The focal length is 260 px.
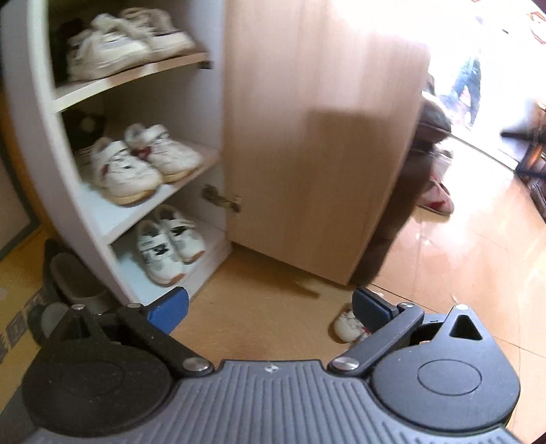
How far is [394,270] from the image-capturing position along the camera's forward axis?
674 millimetres

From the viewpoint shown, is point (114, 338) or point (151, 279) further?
point (151, 279)

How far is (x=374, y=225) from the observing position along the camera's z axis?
1.348 ft

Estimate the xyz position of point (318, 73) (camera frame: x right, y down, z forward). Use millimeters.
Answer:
(62, -204, 291)

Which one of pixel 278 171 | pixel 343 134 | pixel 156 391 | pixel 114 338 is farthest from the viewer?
pixel 278 171

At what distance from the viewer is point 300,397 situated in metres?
0.049

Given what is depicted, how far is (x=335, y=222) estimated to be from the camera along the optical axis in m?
0.441

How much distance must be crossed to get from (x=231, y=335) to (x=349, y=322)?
0.258 metres

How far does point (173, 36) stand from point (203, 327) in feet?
1.780

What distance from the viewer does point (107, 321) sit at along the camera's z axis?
8.1 centimetres

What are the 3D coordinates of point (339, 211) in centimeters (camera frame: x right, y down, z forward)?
(11.4, -2.9, 42.2)

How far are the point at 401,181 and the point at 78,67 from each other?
1.622 feet

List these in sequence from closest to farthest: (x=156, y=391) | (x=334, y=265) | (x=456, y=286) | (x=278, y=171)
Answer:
1. (x=156, y=391)
2. (x=278, y=171)
3. (x=334, y=265)
4. (x=456, y=286)

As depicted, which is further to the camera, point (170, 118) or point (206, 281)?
point (206, 281)

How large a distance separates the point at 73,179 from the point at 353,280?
600 millimetres

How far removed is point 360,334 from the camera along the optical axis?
505 mm

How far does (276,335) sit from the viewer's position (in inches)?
20.50

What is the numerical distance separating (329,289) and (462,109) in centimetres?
219.0

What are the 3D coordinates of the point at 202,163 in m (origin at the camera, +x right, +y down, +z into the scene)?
(-0.118, -0.111, 0.419)

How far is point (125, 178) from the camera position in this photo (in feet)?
1.035

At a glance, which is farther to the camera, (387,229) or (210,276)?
(210,276)

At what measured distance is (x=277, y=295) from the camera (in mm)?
594

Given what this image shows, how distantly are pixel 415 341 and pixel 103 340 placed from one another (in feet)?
0.369
